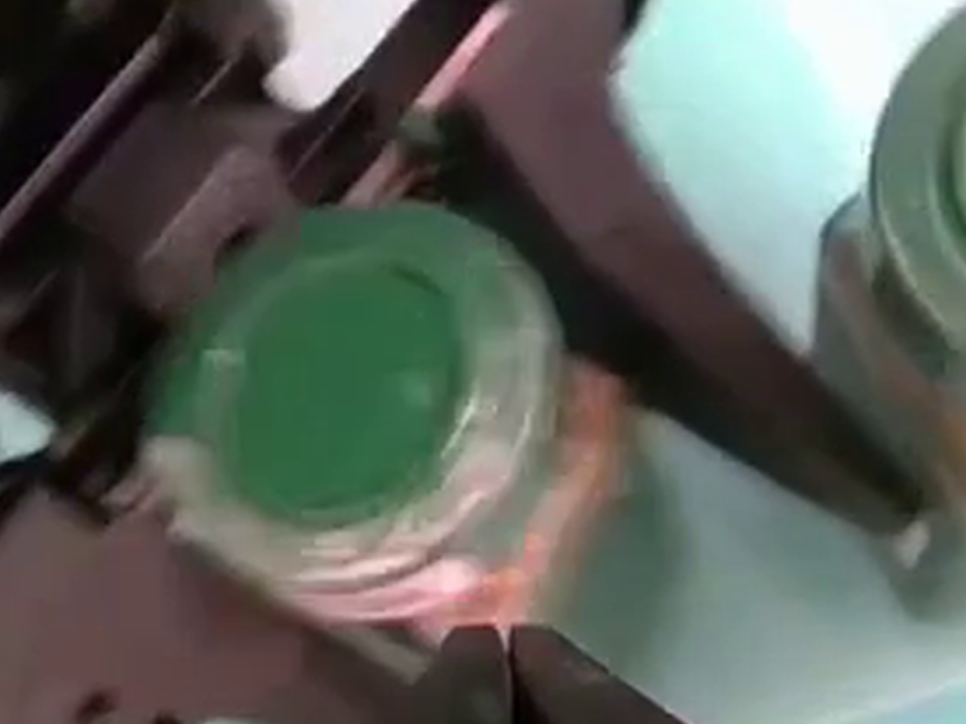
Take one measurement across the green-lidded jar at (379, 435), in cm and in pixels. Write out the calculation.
Actual size ≈ 4.5 cm
Endpoints: (279, 594), (502, 243)
Size in the image = √((502 − 279)² + (594 − 243)²) = 416 px
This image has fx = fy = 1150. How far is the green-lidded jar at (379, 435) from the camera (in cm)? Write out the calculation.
Distance from the camera = focal length × actual size / size in the image = 1150 × 4.5 / 416 = 12.4 cm
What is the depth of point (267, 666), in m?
0.142
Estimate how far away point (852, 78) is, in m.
0.228
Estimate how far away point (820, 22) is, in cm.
23.4
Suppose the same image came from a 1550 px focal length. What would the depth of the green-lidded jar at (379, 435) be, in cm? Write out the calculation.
Distance from the camera = focal length × actual size / size in the image = 1550 × 4.5 / 416 = 16.8 cm
